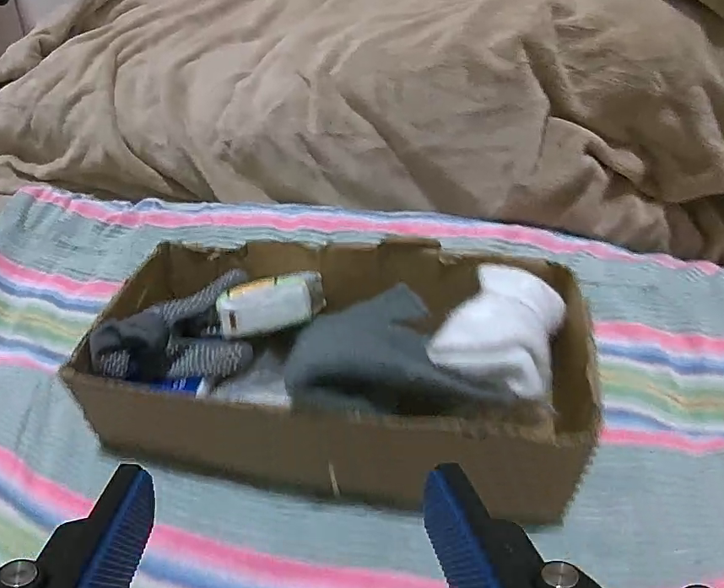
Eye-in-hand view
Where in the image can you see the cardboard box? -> x=339, y=448
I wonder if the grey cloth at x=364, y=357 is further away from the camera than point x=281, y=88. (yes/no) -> No
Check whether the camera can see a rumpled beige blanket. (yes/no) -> Yes
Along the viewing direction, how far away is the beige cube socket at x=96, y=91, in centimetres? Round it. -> I can't find the beige cube socket in this picture.
